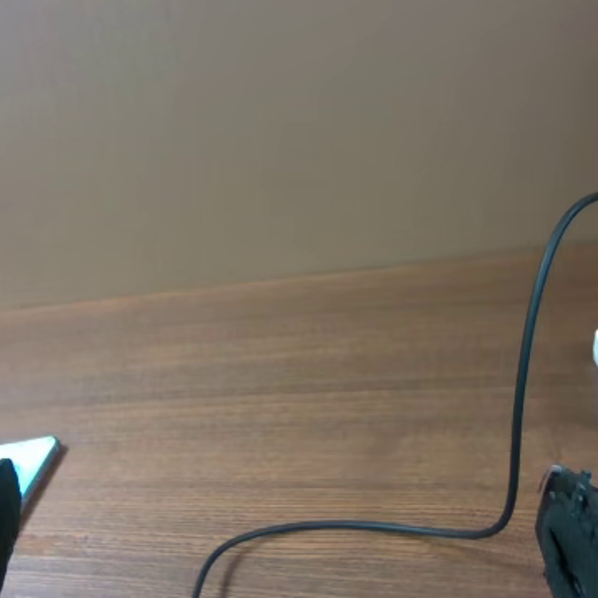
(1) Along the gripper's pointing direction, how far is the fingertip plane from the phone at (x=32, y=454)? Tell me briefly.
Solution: About 0.258 meters along the axis.
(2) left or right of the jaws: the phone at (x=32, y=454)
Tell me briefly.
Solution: The answer is left.
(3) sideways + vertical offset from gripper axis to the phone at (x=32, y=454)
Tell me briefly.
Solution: Go 0.196 meters to the left and 0.215 meters down.
